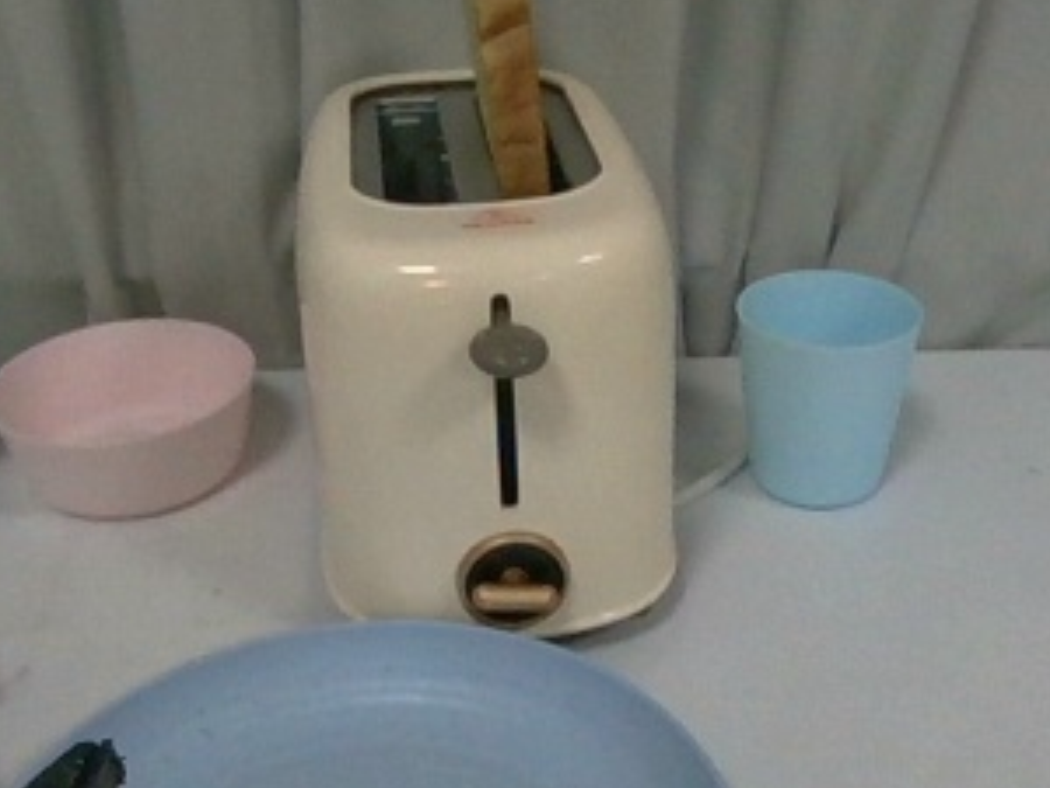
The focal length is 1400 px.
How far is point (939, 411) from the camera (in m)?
0.67
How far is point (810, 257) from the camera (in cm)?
67.3
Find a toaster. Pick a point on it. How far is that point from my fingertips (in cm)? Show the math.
Where the fingertips would meet: pixel (628, 750), depth ≈ 10.0 cm
Toaster: pixel (484, 330), depth ≈ 43.6 cm
Ahead = object depth - fingertip depth = 43.6 - 10.0 = 33.6 cm
Right of the fingertips ≈ -1.9 cm
Down from the fingertips ≈ -5.6 cm
Straight-line distance = √(ahead² + right² + down²) = √(33.6² + (-1.9)² + (-5.6)²) = 34.1 cm
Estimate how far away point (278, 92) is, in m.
0.62
